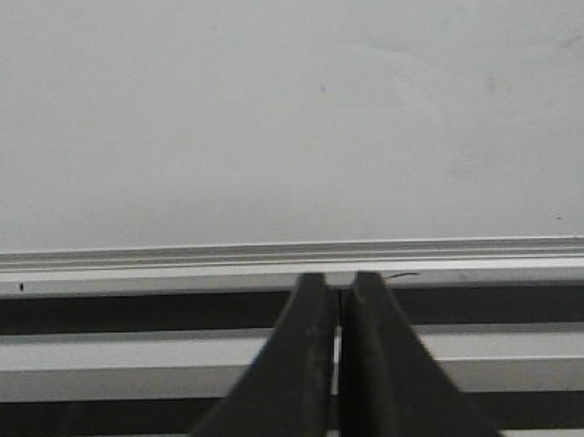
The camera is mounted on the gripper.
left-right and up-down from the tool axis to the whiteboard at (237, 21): 29 millimeters left / 24 millimeters up
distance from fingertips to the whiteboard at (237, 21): 122 millimeters
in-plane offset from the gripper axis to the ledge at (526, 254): 68 millimeters right / 62 millimeters down
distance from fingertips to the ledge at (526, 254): 153 millimeters
